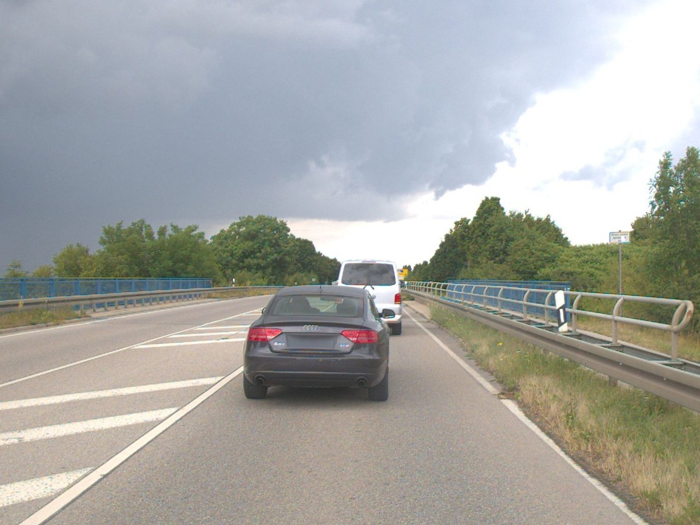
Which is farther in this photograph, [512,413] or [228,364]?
[228,364]

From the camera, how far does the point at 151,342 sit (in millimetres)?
18726

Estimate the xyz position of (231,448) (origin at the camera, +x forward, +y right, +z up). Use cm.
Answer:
(738, -106, -160)

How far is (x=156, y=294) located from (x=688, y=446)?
111ft

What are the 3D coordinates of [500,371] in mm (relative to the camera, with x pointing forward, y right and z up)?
(12315, 2299, -1581)

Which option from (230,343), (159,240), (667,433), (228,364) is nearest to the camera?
(667,433)

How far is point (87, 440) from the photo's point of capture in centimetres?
775

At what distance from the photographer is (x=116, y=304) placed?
36064mm

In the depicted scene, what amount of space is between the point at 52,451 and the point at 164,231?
49874mm

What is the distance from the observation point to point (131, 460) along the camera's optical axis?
6813 millimetres

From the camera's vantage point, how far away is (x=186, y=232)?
58547 mm

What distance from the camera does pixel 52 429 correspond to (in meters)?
8.15

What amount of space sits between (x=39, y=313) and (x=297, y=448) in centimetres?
1927

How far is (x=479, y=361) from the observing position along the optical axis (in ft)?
49.1

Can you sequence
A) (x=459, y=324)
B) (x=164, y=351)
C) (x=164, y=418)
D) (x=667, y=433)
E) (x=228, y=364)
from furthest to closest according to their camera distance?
(x=459, y=324), (x=164, y=351), (x=228, y=364), (x=164, y=418), (x=667, y=433)

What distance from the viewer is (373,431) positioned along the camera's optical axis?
8.22m

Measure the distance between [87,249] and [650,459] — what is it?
51955mm

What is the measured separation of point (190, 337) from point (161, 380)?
8.39 meters

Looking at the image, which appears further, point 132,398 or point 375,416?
point 132,398

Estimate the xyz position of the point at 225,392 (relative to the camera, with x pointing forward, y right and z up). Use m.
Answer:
(10.91, -1.66, -1.65)

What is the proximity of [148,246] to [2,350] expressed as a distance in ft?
126

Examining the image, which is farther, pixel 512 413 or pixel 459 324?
pixel 459 324

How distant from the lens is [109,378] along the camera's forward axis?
39.9 ft
